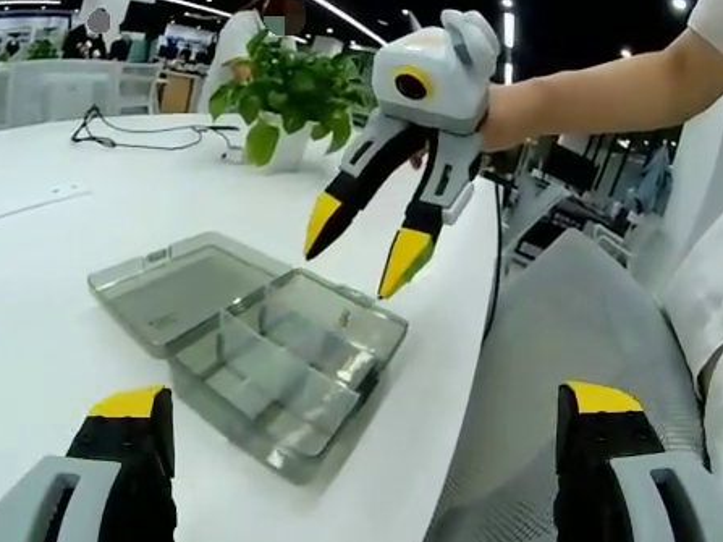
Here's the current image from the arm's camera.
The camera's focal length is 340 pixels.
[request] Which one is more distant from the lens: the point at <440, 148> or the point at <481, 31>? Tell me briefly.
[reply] Farther: the point at <440, 148>
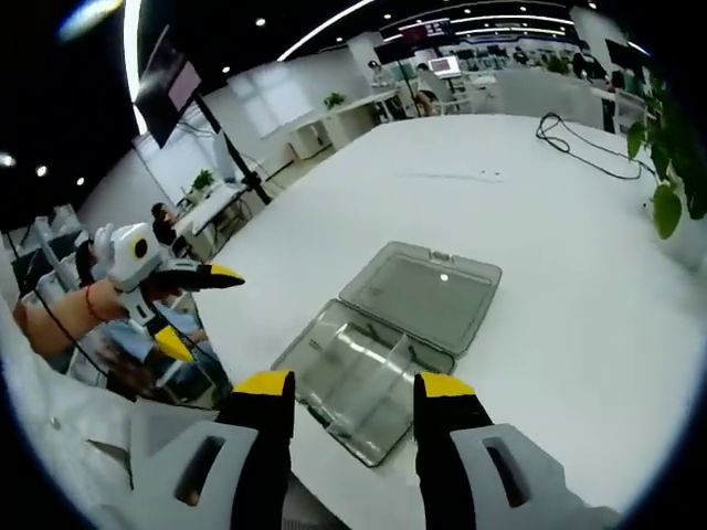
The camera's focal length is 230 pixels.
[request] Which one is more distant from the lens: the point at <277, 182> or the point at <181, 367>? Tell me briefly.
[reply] Farther: the point at <277, 182>
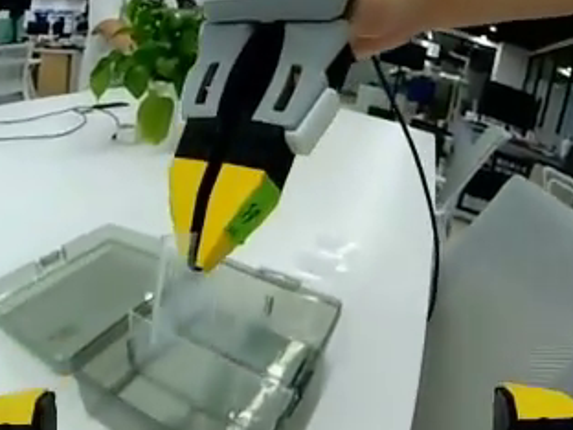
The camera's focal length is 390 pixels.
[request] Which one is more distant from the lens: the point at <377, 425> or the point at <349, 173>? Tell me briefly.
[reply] Farther: the point at <349, 173>
